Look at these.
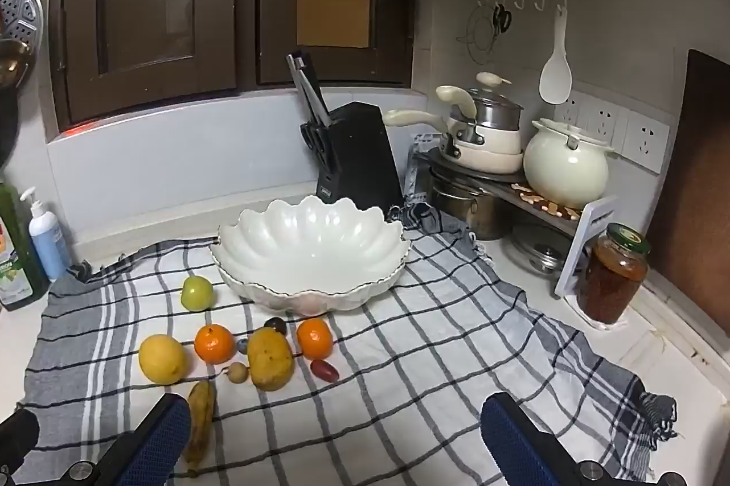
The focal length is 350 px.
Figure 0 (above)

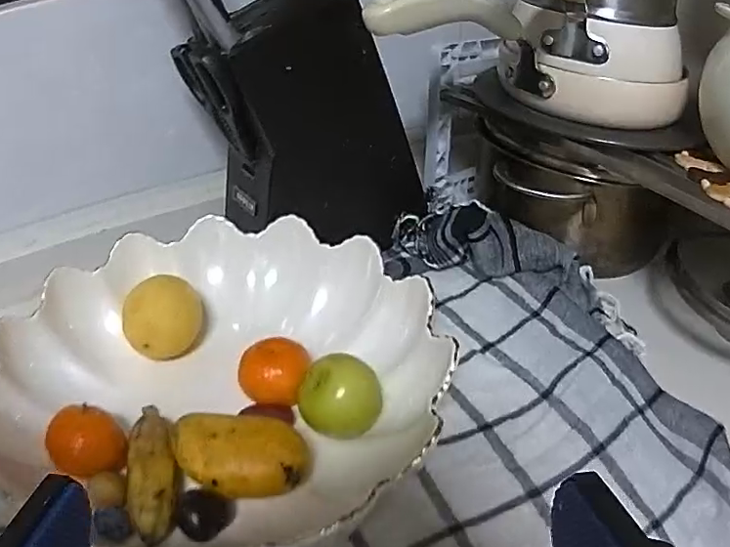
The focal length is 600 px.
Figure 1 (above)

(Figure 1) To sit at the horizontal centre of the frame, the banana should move right.
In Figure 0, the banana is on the left.
